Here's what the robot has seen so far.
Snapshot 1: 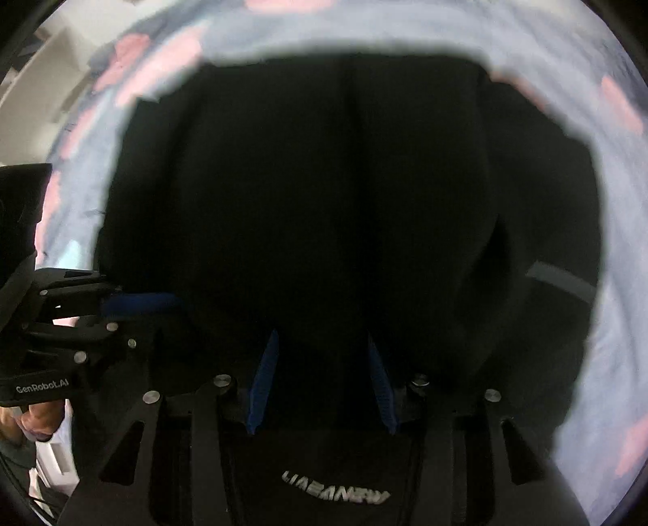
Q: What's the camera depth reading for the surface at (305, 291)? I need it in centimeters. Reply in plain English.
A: The surface at (305, 291) sits 11.7 centimeters from the camera.
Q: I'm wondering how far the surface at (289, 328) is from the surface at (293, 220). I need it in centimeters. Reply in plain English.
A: The estimated distance from the surface at (289, 328) to the surface at (293, 220) is 5.2 centimeters.
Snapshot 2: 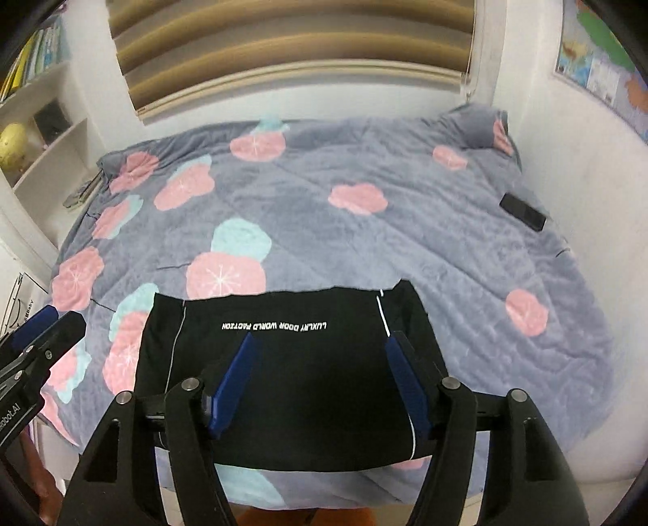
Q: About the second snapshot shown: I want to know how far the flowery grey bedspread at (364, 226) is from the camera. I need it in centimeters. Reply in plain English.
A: From where the picture was taken, the flowery grey bedspread at (364, 226) is about 58.5 centimeters away.
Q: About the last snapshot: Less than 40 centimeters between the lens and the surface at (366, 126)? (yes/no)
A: no
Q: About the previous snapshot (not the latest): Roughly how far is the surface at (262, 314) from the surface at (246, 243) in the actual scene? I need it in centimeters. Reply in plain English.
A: Straight-line distance, the surface at (262, 314) to the surface at (246, 243): 3.7 centimeters.
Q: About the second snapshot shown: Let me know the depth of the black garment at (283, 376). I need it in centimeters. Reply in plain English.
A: The black garment at (283, 376) appears at a camera distance of 37.8 centimeters.
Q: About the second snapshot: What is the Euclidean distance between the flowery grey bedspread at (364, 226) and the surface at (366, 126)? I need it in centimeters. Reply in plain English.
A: As the crow flies, the flowery grey bedspread at (364, 226) to the surface at (366, 126) is 50.2 centimeters.
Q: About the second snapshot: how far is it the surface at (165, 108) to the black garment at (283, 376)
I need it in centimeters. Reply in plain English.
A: A string stretched from the surface at (165, 108) to the black garment at (283, 376) would measure 106.5 centimeters.
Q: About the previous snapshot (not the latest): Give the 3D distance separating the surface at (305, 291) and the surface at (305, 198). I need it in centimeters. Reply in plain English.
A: Measured in 3D, the distance from the surface at (305, 291) to the surface at (305, 198) is 4.4 centimeters.
